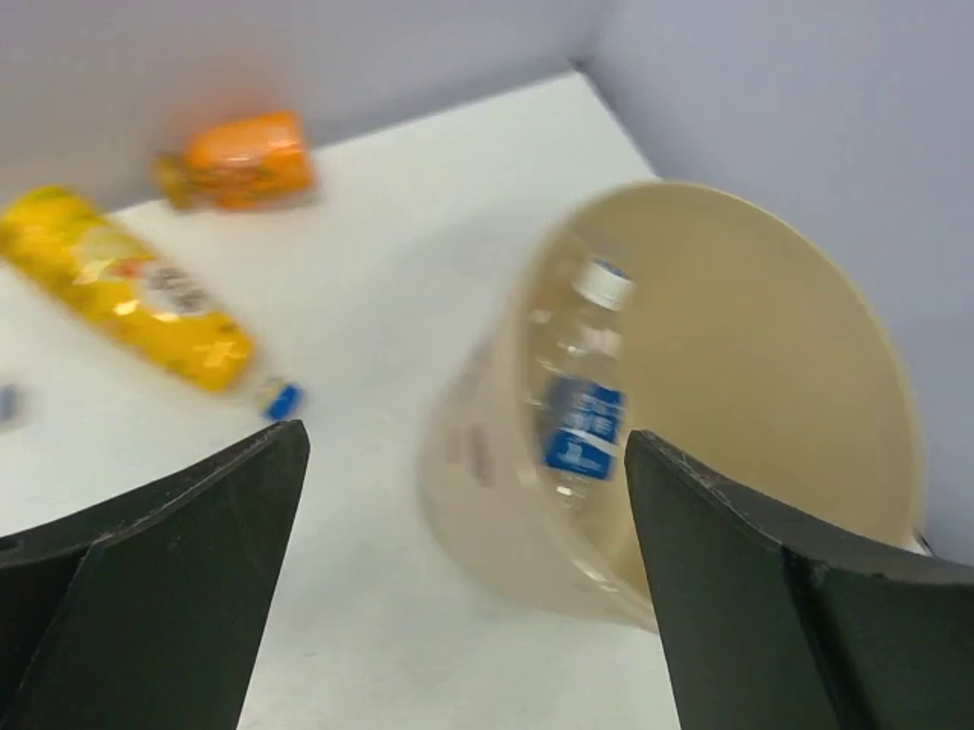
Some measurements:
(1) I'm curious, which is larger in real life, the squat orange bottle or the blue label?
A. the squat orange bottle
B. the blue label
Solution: A. the squat orange bottle
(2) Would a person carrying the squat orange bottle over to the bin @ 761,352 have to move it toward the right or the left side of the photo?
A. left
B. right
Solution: B. right
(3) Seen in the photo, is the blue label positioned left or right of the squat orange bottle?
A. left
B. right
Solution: B. right
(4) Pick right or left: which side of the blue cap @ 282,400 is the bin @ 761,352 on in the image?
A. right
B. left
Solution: A. right
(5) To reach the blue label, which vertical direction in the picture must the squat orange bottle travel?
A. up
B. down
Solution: B. down
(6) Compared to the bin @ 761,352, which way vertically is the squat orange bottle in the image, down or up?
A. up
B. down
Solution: A. up
